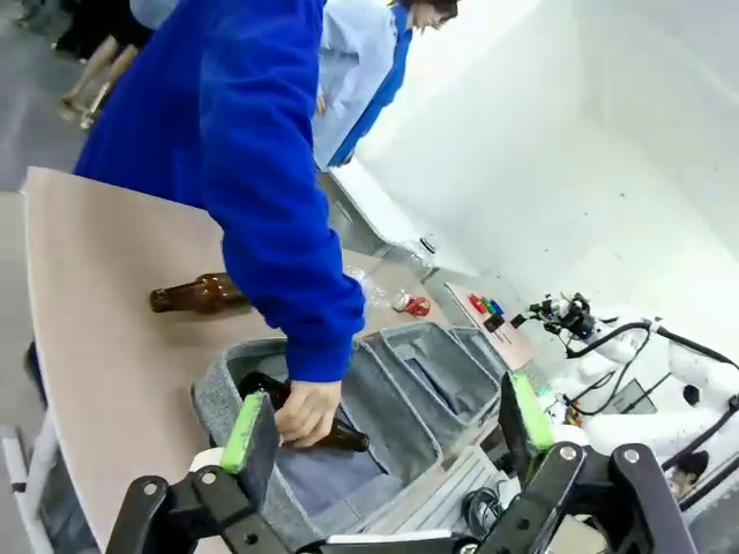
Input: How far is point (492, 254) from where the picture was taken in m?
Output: Its depth is about 3.54 m.
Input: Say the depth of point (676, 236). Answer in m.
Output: 2.71 m or so.
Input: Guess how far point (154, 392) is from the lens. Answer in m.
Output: Maybe 0.37 m.
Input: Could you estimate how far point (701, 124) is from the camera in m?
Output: 1.99 m, roughly.
